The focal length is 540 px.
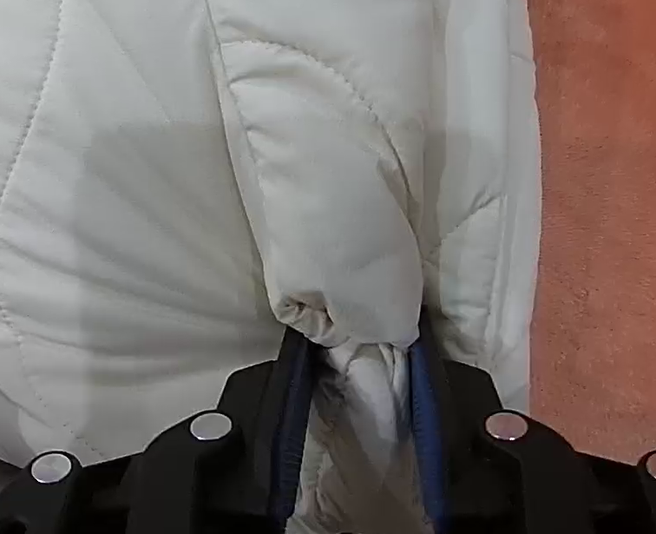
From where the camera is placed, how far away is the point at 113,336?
11.9 cm

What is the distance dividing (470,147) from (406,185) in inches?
0.68

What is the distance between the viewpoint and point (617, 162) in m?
0.15

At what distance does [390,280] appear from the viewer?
0.10m

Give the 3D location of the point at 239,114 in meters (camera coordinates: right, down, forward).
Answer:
(-0.016, -0.027, 0.093)

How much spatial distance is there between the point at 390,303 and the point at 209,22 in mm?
64

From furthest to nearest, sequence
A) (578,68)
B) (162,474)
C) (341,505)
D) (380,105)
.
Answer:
(578,68)
(341,505)
(380,105)
(162,474)

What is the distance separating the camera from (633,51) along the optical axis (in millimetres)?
153

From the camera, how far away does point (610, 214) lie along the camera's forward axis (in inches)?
5.68

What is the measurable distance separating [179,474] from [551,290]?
11.8cm

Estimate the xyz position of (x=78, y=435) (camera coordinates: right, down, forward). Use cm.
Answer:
(-6.9, 4.9, 13.3)

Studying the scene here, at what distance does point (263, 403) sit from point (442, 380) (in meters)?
0.03

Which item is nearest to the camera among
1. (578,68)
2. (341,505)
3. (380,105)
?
(380,105)

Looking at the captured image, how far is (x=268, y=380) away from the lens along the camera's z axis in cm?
9.0

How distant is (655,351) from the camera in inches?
5.23

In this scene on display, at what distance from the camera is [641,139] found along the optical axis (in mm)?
145

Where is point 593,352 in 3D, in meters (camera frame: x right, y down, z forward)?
(0.076, 0.027, 0.140)

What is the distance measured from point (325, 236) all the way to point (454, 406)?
1.41 inches

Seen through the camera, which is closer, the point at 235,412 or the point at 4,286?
the point at 235,412

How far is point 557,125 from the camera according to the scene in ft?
0.51

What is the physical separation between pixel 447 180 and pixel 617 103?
94 millimetres

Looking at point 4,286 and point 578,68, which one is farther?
point 578,68

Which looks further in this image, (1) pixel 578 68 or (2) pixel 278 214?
(1) pixel 578 68
